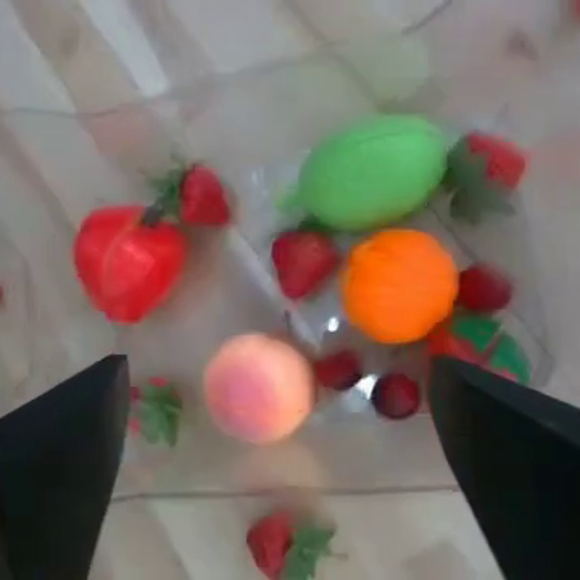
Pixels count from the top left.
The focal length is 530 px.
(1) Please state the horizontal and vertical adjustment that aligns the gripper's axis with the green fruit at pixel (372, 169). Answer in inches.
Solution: Right by 1.8 inches, up by 0.9 inches.
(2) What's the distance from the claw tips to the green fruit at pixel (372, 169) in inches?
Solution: Around 5.8 inches.
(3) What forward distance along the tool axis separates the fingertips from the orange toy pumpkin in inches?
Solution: Around 4.9 inches.
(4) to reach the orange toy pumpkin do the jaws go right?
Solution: Yes.
